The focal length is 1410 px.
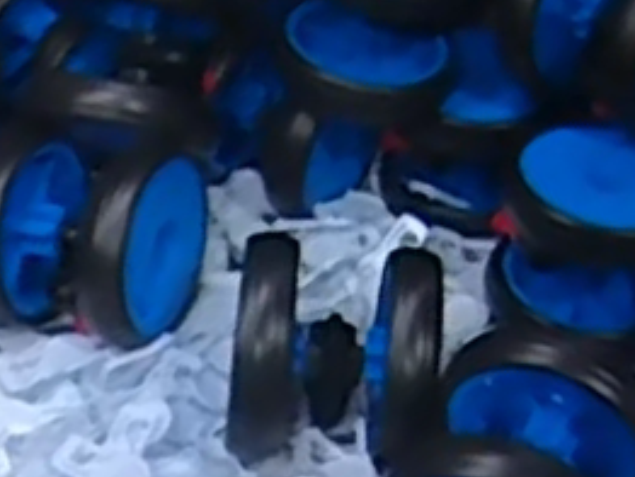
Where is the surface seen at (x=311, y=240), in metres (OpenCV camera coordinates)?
(-0.004, 0.002, 1.055)

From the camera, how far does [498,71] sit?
999 mm

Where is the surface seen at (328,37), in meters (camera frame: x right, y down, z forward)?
(0.008, -0.147, 1.032)

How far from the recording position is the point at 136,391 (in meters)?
0.922

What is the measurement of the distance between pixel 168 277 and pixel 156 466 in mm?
134

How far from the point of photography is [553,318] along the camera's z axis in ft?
3.210

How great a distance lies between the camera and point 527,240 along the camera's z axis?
3.097ft

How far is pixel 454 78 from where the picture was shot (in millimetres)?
1025

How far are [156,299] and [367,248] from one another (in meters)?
0.175

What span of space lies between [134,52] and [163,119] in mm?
61

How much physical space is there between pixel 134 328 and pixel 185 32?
0.218 m

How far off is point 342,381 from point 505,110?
0.250 m

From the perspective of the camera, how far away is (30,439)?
0.901m

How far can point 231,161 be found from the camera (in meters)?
1.127

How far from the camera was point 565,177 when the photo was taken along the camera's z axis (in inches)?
37.02

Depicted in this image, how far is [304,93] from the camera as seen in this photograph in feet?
3.392

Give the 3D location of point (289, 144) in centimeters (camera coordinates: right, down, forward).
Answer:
(-2.0, -6.9, 103.8)
